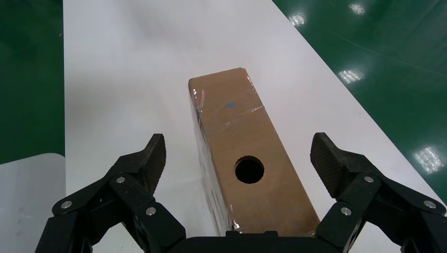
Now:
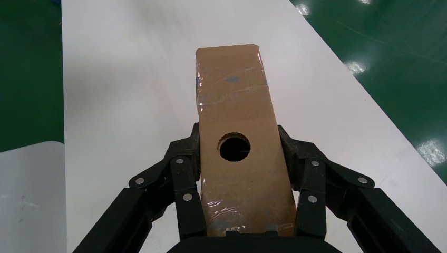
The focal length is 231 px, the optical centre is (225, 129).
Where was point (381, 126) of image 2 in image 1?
[373, 137]
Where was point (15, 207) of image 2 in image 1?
[12, 220]
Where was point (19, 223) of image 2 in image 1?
[16, 236]
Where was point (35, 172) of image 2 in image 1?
[34, 184]
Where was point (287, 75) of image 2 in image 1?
[281, 88]
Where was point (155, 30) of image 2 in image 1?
[154, 45]
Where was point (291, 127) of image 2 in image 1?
[286, 140]
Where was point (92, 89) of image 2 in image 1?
[92, 103]
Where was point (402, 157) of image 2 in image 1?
[394, 168]
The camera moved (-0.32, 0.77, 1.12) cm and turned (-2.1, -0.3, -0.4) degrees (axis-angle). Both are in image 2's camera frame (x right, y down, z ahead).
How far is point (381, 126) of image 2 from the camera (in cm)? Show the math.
Match in image 1: (373, 137)
Lens distortion: small
With the camera's turn undone = (373, 137) rotated by (2.1, 0.3, 0.4) degrees = (375, 130)
Parallax in x = 375 - 381 = -6 px, too small to triangulate
Depth by eye: about 38.7 cm
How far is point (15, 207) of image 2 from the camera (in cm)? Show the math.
Match in image 1: (12, 220)
Lens distortion: small
With the camera's turn undone = (12, 220) rotated by (2.1, 0.3, 0.4) degrees = (16, 209)
Parallax in y = 209 - 207 = 2 px, too small to triangulate
Depth by eye: about 64.9 cm
